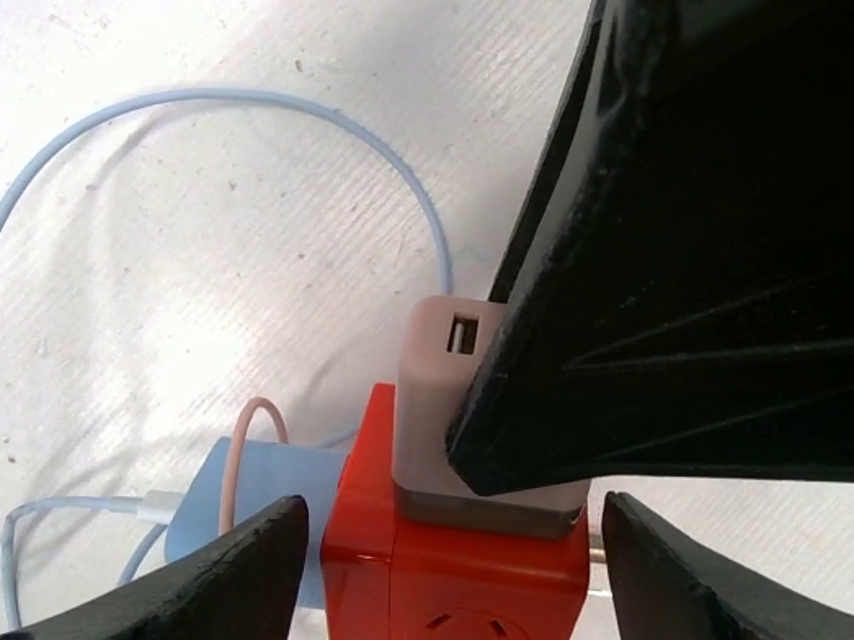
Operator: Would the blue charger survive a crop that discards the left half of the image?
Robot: no
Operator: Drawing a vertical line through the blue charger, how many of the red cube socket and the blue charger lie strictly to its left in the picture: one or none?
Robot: none
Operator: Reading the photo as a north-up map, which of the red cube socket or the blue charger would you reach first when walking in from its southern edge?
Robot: the red cube socket
